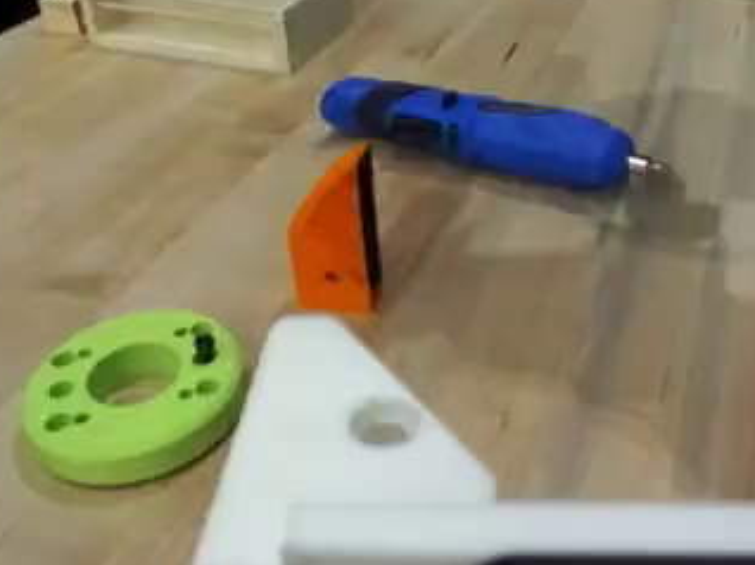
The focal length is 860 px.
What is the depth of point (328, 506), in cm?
10.8
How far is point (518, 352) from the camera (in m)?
0.41
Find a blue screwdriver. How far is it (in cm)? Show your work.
Position in the image: (530, 141)
Opposite edges: (321, 99), (665, 168)
Size in the image = √((665 − 321)² + (168 − 99)²) = 351 px
Actual size ≈ 22.5 cm
Depth = focal length × actual size / size in the image = 860 × 22.5 / 351 = 55.1 cm
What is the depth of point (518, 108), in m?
0.52
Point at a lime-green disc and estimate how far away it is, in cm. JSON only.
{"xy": [134, 388], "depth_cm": 38.2}
